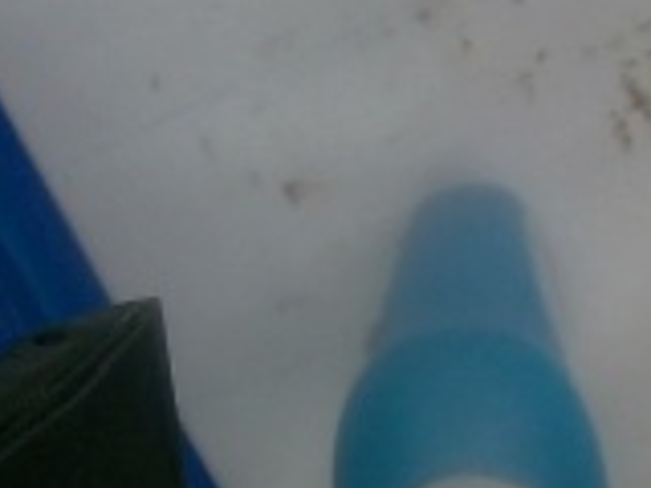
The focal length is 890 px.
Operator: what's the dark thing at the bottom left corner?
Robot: it looks like part of the gripper, probably one of its fingers.
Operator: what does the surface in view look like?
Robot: it's a pale, whitish surface with some brownish marks on it.
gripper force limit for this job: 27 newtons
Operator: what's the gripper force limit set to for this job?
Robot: it's set to 27 newtons.
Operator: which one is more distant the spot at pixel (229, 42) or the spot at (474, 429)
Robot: spot at pixel (229, 42)
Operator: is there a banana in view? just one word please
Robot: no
